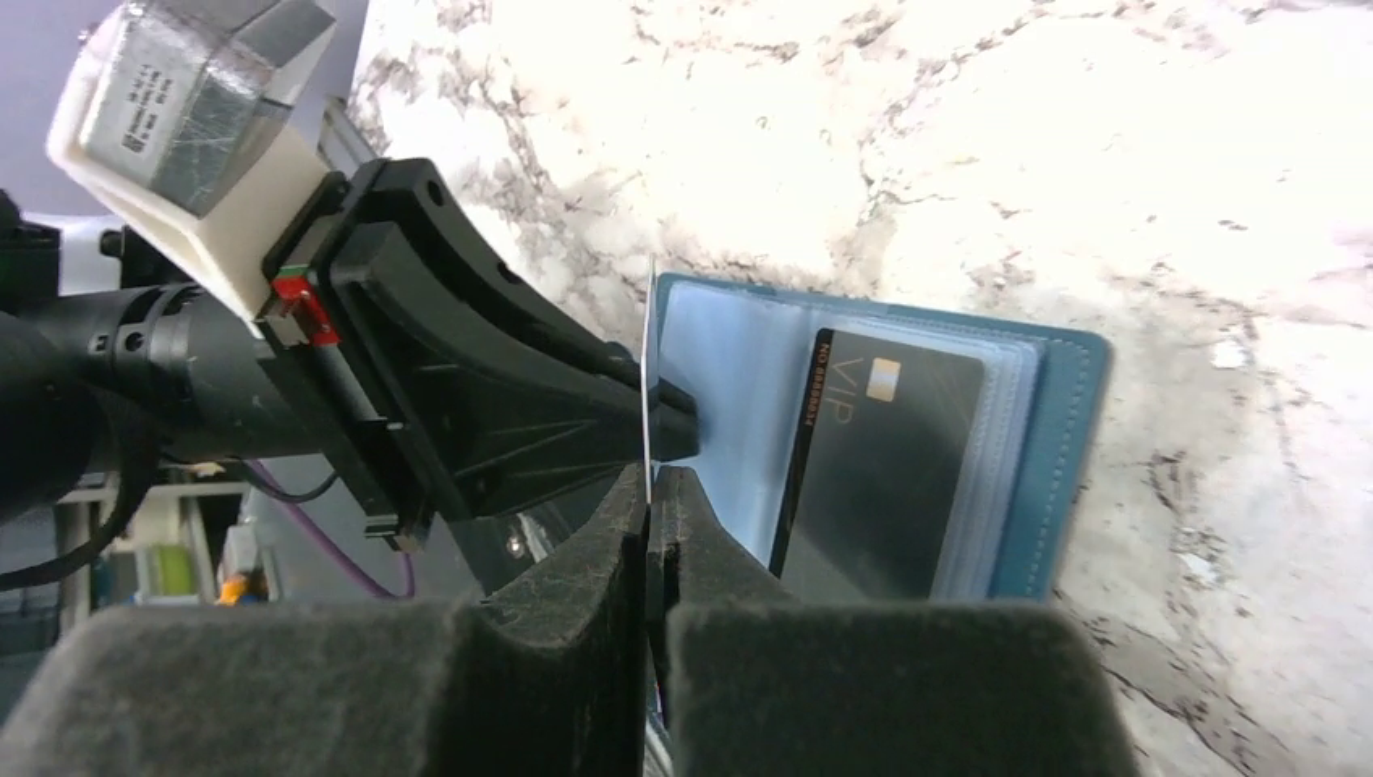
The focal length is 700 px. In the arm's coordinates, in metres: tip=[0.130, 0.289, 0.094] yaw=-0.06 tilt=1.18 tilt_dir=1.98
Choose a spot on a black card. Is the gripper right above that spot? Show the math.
Black card: at (894, 392)
Going straight down, the gripper lands at: (857, 472)
Error right in the picture ≈ 0.013 m
Error up in the picture ≈ 0.022 m
Picture right, in the arm's axes = (cos(yaw), sin(yaw)) = (cos(-0.06), sin(-0.06)) = (0.998, -0.060)
Picture up, in the arm's axes = (-sin(yaw), cos(yaw)) = (0.060, 0.998)
Move = error right * picture right + error up * picture up = 0.013 * (0.998, -0.060) + 0.022 * (0.060, 0.998) = (0.014, 0.021) m
Goal = tip + move = (0.130, 0.289) + (0.014, 0.021) = (0.144, 0.310) m
Length of the move = sqrt(0.014^2 + 0.021^2) = 0.025 m
Lined up (within 0.02 m)? 0.025 >= 0.02, so no
